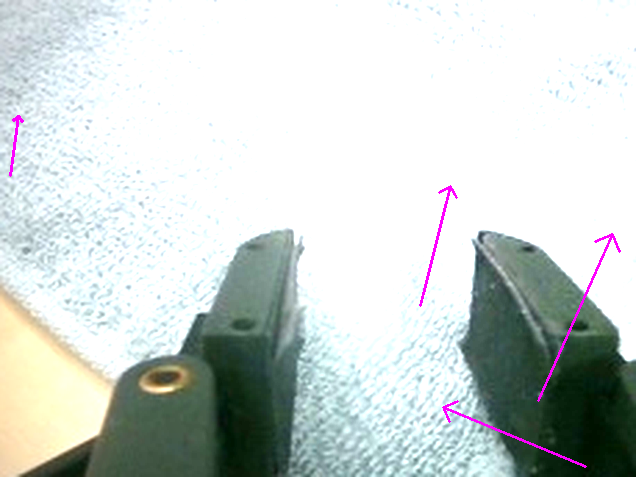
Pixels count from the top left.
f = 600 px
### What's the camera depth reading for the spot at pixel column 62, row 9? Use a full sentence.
The image puts the spot at pixel column 62, row 9 at a depth of 152 millimetres.

